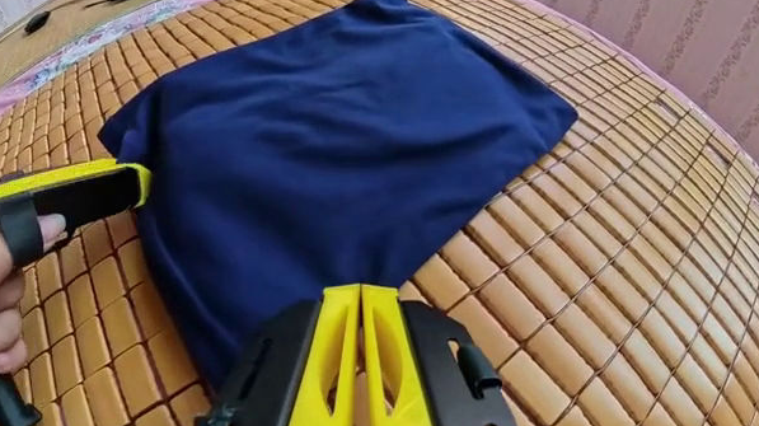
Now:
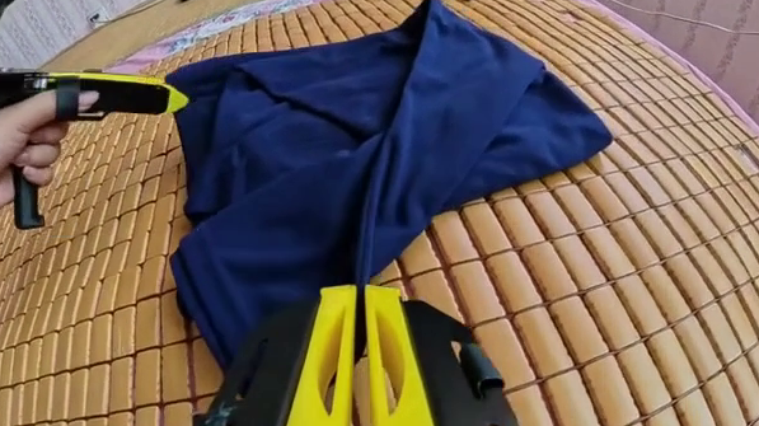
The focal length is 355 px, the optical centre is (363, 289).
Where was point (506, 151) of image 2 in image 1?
[507, 142]
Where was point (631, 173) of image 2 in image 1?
[596, 144]
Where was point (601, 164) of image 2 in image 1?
[572, 140]
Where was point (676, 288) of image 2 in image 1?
[667, 238]
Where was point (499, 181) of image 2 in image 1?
[509, 172]
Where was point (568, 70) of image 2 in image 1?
[501, 50]
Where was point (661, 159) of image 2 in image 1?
[611, 126]
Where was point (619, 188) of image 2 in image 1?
[595, 160]
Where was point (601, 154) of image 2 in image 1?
[570, 131]
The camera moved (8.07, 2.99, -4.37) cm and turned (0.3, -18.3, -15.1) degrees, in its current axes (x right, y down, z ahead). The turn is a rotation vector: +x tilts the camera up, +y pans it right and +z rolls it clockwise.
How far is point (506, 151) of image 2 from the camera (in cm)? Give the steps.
Match in image 1: (507, 142)
Lens distortion: too large to triangulate
Depth ≈ 20.8 cm
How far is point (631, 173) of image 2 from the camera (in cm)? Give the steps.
Match in image 1: (596, 144)
Lens distortion: too large to triangulate
Depth ≈ 20.4 cm
